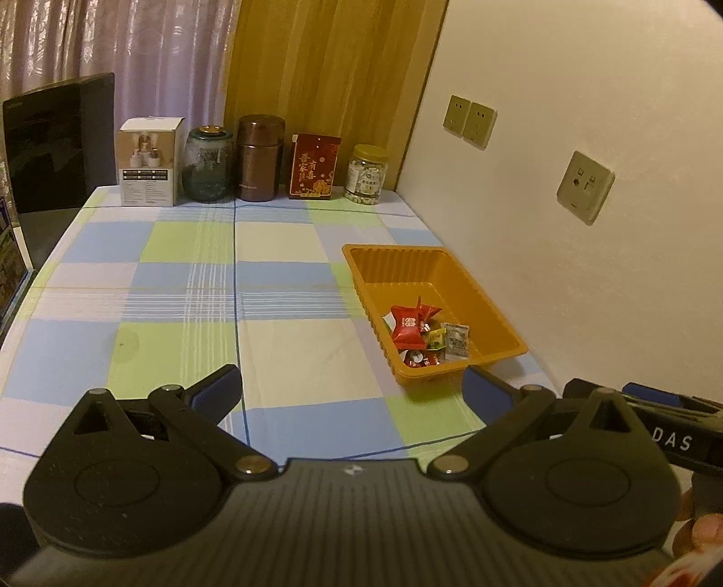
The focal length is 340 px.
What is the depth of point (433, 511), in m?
0.047
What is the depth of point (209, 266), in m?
0.551
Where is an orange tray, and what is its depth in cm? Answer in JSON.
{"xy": [390, 276], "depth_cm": 60.3}
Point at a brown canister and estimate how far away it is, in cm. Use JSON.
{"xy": [260, 137], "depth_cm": 68.0}
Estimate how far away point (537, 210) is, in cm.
51.1
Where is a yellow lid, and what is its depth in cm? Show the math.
Location: (373, 153)
Edge pixels: (353, 148), (388, 158)
Span in pixels = sqrt((388 - 353)**2 + (158 - 148)**2) = 36 px
Physical span ~ 9.0 cm
Depth = focal length * physical span / span in pixels = 340 * 9.0 / 36 = 85.0 cm
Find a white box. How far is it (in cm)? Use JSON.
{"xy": [149, 145], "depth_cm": 57.0}
